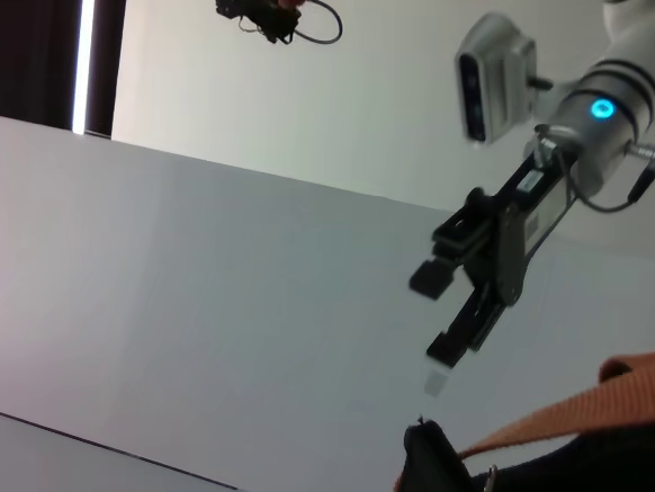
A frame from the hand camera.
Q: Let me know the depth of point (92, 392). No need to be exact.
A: Roughly 88 cm
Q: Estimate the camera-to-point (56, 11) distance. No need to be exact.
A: Roughly 311 cm
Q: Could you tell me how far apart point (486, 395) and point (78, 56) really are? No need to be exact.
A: Roughly 294 cm
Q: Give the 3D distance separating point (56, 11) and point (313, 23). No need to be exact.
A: Roughly 165 cm
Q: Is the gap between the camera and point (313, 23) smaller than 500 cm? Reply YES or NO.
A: YES
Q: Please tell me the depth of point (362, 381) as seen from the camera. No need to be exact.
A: Roughly 81 cm
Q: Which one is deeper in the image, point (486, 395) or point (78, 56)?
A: Point (78, 56)
